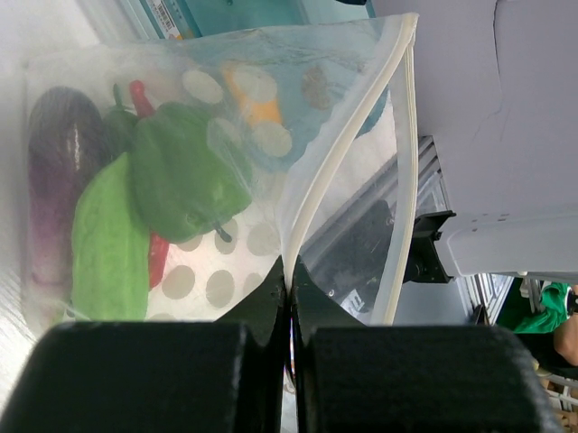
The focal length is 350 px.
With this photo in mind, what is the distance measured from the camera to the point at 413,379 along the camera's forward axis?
1.28 inches

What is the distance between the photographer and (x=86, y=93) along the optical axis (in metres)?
0.27

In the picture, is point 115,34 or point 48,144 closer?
point 48,144

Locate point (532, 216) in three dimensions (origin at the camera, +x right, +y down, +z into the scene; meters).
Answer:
(0.239, 0.003, 0.348)

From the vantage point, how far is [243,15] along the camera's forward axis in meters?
0.38

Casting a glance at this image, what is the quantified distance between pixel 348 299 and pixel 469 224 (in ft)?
0.65

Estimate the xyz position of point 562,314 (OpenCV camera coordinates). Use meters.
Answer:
(0.895, 0.334, 1.156)

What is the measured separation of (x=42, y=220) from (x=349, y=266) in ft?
1.23

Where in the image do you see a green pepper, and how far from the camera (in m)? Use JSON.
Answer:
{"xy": [185, 171], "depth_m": 0.238}

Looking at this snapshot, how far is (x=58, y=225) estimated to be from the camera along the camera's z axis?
252mm

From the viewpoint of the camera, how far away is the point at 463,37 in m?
0.55

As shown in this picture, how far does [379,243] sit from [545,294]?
956 mm

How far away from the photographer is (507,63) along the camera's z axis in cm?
53.1

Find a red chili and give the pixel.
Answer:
[158, 260]

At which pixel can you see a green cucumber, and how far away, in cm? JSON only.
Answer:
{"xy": [108, 244], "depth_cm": 22.9}

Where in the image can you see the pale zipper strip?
[336, 148]

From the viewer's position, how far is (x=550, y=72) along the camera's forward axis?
1.660ft

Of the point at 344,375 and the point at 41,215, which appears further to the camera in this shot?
the point at 41,215

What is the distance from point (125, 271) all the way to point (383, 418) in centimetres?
23.4

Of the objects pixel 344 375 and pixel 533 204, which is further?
pixel 533 204

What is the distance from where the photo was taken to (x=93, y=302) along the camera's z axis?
0.23m
